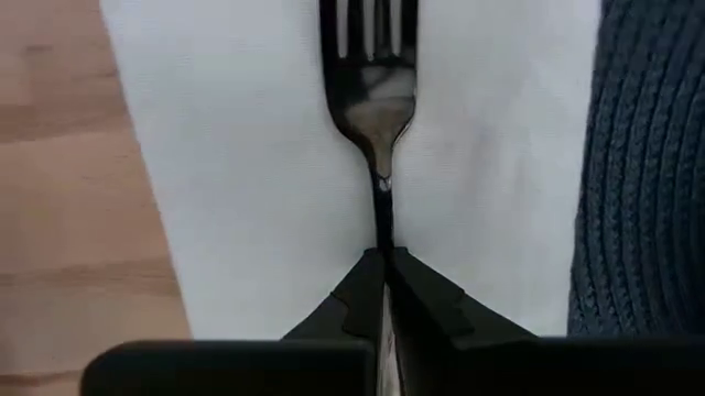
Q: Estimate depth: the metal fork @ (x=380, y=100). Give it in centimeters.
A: 9.4 centimeters
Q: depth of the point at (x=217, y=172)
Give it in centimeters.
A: 11.3 centimeters
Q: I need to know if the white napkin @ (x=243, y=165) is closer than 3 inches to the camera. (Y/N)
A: N
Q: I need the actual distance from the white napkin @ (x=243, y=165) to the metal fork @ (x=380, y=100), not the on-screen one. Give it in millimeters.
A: 47 millimeters
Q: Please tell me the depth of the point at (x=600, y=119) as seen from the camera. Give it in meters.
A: 0.100 meters
